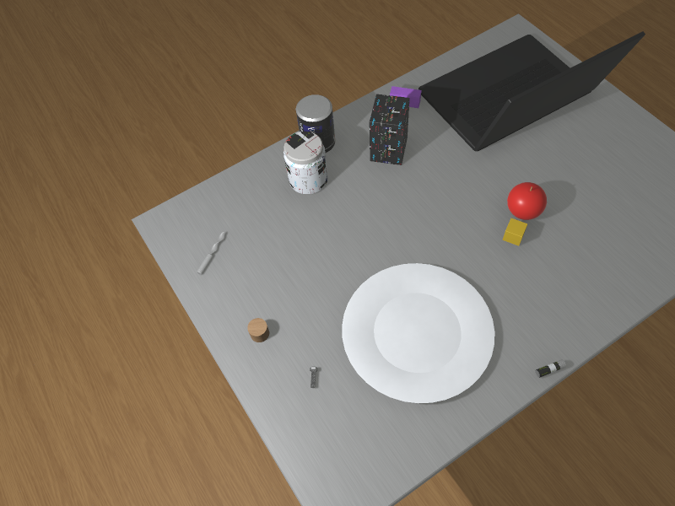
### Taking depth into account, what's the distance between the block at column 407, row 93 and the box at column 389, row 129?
Approx. 0.19 meters

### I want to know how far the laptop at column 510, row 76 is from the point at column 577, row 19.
Approx. 1.51 meters

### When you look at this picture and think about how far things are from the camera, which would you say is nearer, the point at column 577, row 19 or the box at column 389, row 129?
The box at column 389, row 129

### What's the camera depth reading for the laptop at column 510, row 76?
Approx. 1.38 meters

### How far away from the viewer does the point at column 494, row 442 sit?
Approx. 1.74 meters

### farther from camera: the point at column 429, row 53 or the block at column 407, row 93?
The point at column 429, row 53

